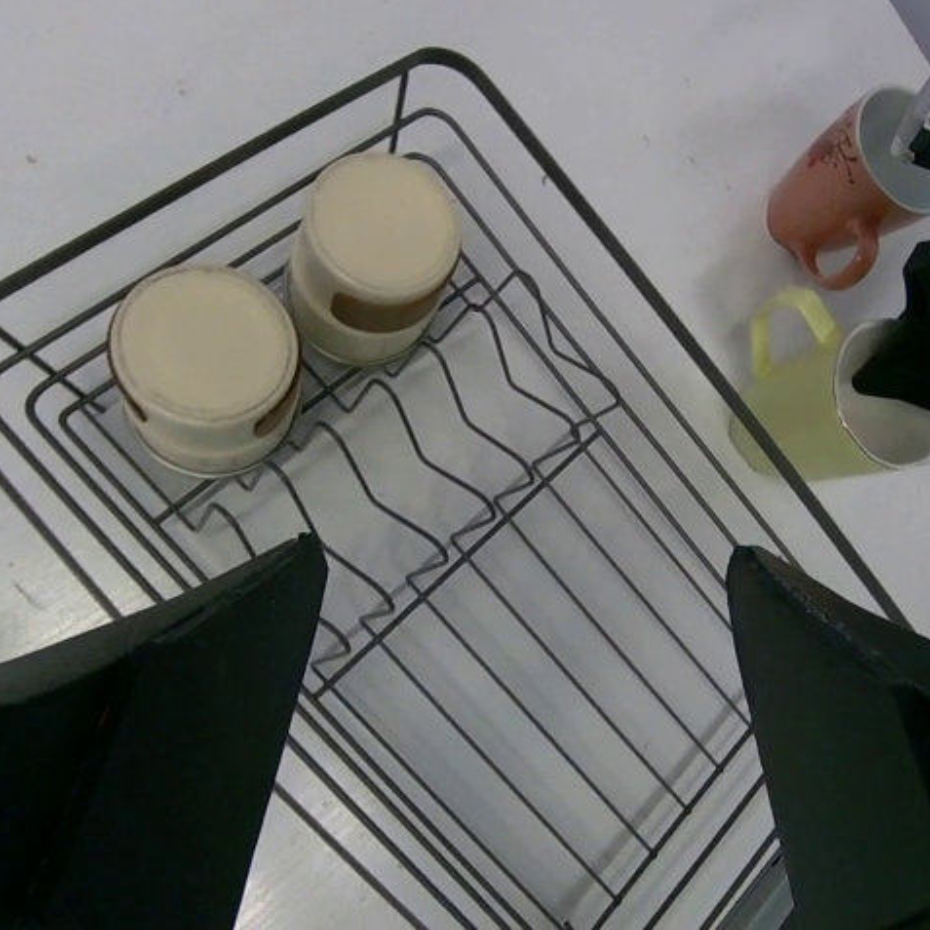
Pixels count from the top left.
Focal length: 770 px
> Would a gripper starting at the left edge of the image have less or more risk of hitting the pale yellow handled mug at x=835, y=431 than one at the right edge? Format: JSON
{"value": "less"}
> If the gripper's shell got scuffed by the salmon-pink handled mug at x=849, y=190, which side, right or left in the camera's view, would the scuff least likely be on? Format: JSON
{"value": "left"}
> In a left-to-right mirrored copy of this picture, which half holds the pale yellow handled mug at x=835, y=431: left or right? Format: JSON
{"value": "left"}
> If I nudge the salmon-pink handled mug at x=849, y=190 horizontally to decrease its separation from the gripper, does it move left or right? Format: JSON
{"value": "left"}
